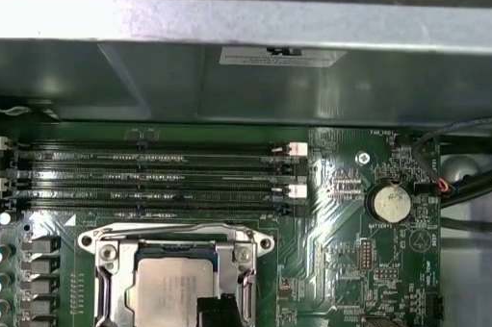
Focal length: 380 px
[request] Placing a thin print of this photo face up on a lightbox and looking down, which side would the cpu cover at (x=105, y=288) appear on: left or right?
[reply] left
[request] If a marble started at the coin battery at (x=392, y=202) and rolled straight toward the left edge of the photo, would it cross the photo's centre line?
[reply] yes
